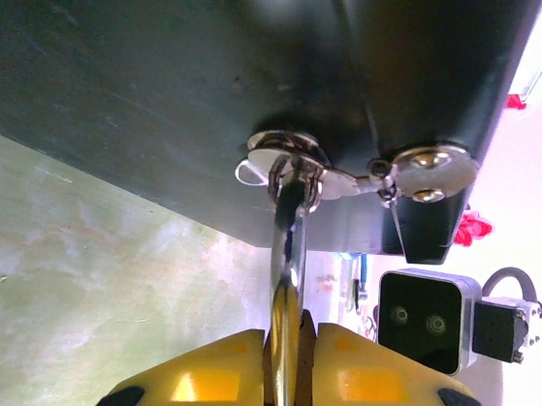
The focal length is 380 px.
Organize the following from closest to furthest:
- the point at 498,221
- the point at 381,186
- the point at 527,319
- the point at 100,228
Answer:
the point at 381,186, the point at 100,228, the point at 527,319, the point at 498,221

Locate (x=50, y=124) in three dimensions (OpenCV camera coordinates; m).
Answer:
(-0.042, -0.015, 0.073)

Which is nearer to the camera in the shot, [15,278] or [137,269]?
[15,278]

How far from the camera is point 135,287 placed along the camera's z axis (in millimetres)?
121

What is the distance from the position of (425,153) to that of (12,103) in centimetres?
7.2

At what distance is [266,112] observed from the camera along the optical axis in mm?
62

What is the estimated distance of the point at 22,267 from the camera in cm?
8.7

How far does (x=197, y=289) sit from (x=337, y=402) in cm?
10.3

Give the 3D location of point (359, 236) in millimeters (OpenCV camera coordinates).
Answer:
(33, 13, 142)

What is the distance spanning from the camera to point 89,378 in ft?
0.350

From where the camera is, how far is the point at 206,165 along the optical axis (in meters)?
0.085

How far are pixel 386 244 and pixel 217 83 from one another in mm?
112

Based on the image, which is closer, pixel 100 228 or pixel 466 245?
pixel 100 228

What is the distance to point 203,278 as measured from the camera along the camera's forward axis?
0.157 metres

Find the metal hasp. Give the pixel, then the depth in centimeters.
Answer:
[288,152], 6.7 centimeters

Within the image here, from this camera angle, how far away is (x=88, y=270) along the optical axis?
0.342 ft

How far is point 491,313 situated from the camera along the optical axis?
0.163m

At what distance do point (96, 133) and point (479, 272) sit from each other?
2.322ft
